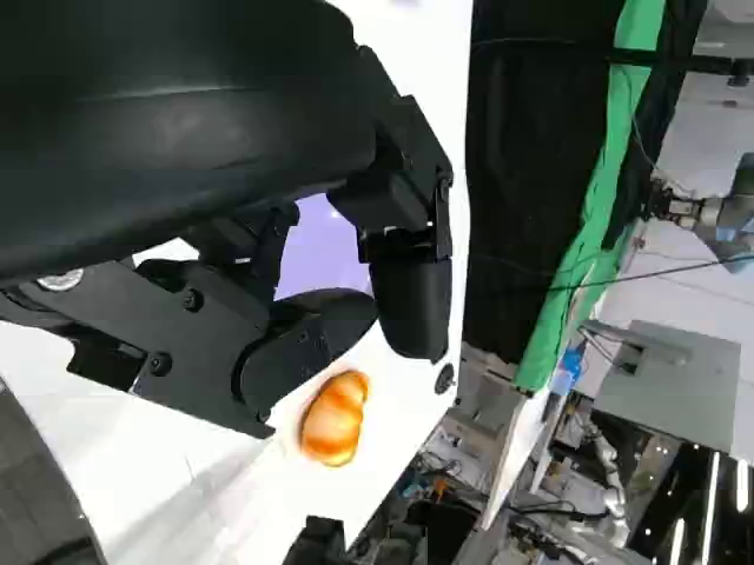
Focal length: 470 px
width of the roll in scene	5.9cm.
sensor-to-roll distance	45.6cm.
physical length of the roll	9.1cm.
